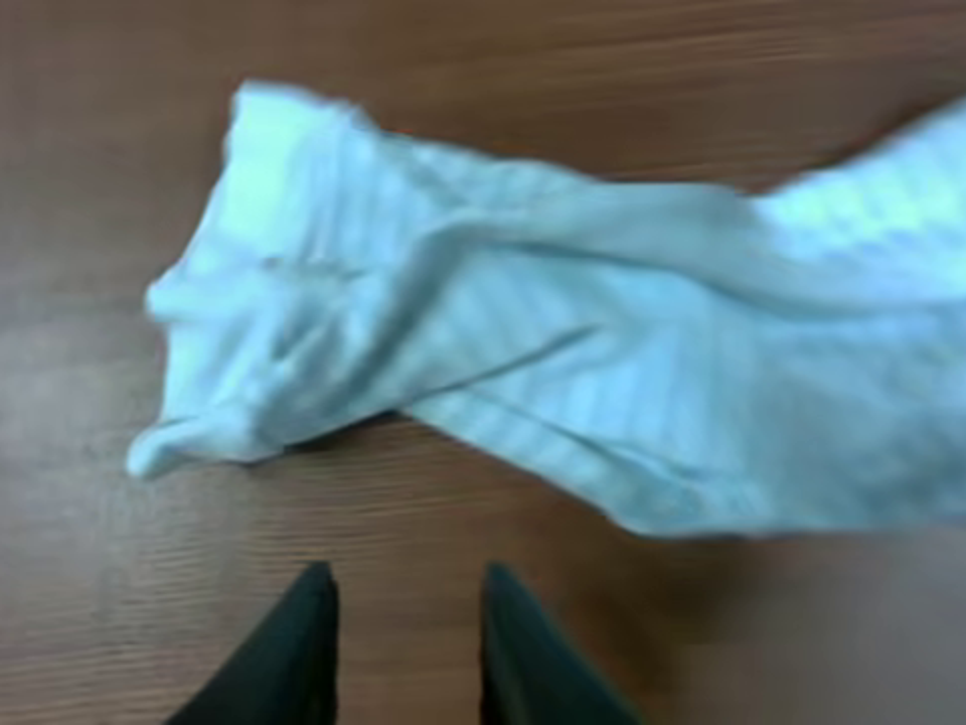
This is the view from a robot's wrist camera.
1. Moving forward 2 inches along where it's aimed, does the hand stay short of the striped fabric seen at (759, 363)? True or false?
True
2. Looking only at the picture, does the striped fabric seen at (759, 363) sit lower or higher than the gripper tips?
Higher
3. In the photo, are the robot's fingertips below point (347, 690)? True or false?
False
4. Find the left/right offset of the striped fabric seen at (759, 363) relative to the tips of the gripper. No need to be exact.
Right by 4 inches
